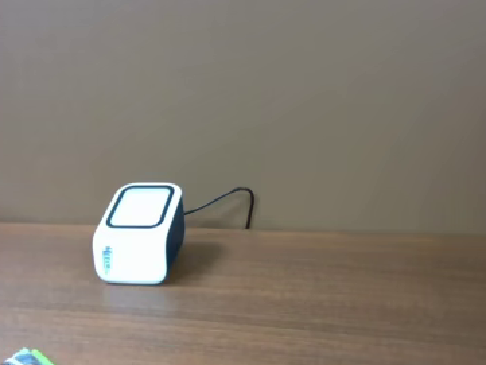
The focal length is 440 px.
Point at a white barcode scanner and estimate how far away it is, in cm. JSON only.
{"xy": [140, 229], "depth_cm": 50.3}
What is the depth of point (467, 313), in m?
0.436
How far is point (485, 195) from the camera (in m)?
0.571
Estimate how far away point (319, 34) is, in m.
0.519
